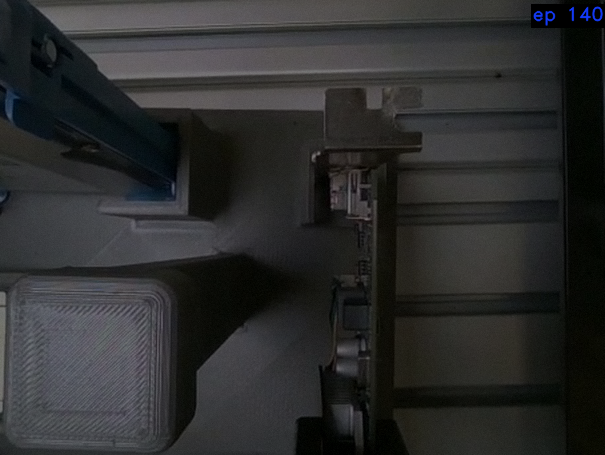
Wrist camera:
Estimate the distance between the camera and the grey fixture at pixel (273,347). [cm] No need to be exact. 22
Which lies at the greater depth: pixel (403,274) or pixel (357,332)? pixel (403,274)
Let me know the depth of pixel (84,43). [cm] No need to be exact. 24
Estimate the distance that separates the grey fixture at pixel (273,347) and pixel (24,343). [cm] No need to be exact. 15
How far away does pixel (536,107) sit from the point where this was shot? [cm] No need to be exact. 23
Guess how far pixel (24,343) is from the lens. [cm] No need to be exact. 8
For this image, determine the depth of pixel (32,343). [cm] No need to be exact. 8
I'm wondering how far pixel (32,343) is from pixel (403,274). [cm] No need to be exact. 17
